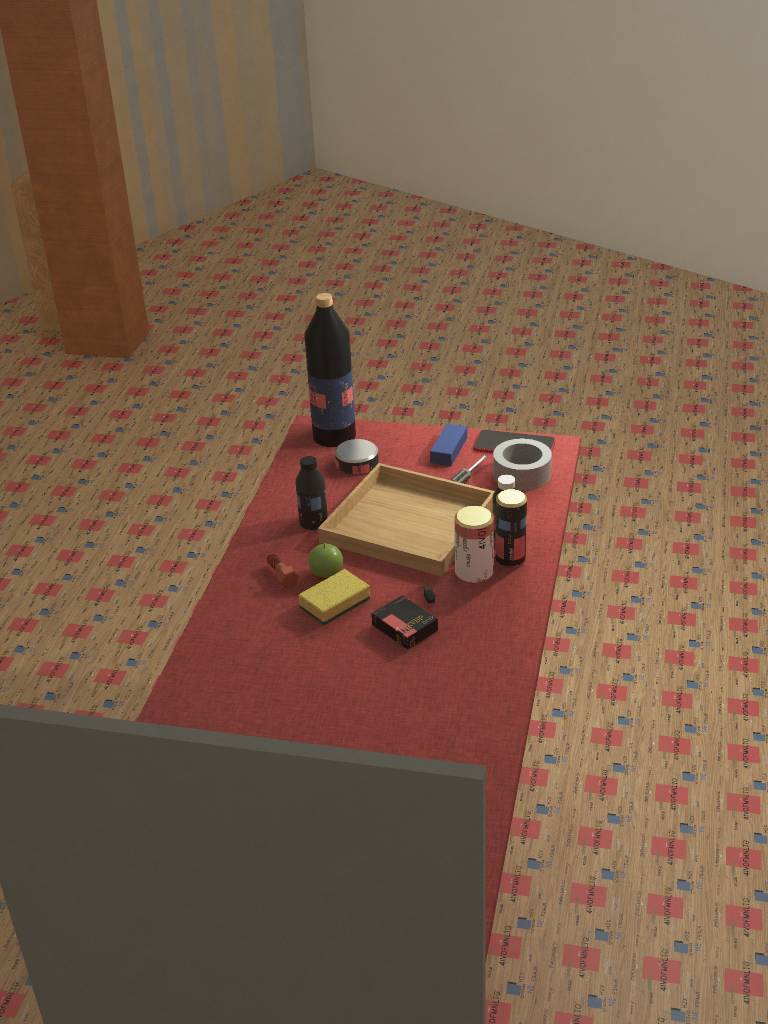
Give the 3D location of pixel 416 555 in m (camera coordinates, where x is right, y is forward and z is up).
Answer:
(0.057, 2.315, -0.076)

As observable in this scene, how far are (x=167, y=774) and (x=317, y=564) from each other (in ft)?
2.756

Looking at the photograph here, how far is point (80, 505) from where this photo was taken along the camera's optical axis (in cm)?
394.0

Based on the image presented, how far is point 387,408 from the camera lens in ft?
14.212

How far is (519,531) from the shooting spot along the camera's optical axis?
2.281 meters

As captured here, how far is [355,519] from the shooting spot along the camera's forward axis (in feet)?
8.072

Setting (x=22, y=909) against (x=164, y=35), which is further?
(x=164, y=35)

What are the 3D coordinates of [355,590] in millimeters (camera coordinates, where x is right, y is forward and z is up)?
(-48, 2242, -132)

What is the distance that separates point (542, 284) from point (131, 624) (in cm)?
232.6

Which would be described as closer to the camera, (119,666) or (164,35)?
(119,666)

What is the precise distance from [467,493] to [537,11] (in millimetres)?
3150

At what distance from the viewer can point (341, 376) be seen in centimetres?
259.4

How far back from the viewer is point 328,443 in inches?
105.27

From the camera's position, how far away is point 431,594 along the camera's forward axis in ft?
7.396

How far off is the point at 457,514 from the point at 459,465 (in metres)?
0.364

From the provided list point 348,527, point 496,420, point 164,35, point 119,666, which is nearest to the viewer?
point 348,527

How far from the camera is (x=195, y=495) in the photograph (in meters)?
3.959
